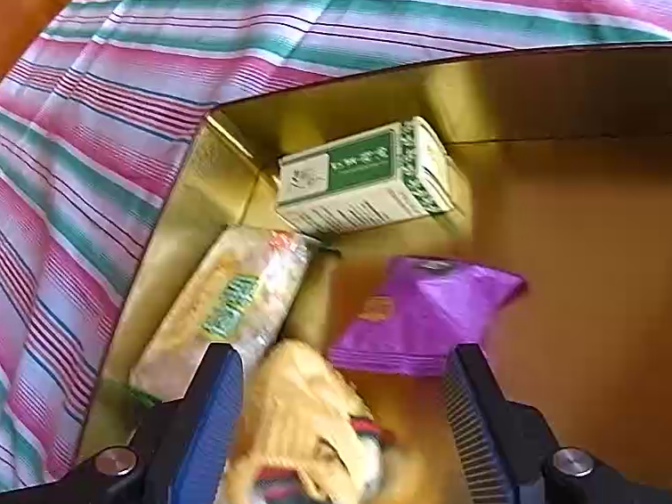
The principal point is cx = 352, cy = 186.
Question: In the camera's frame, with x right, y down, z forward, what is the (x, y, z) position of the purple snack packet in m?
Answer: [0.030, 0.038, 0.192]

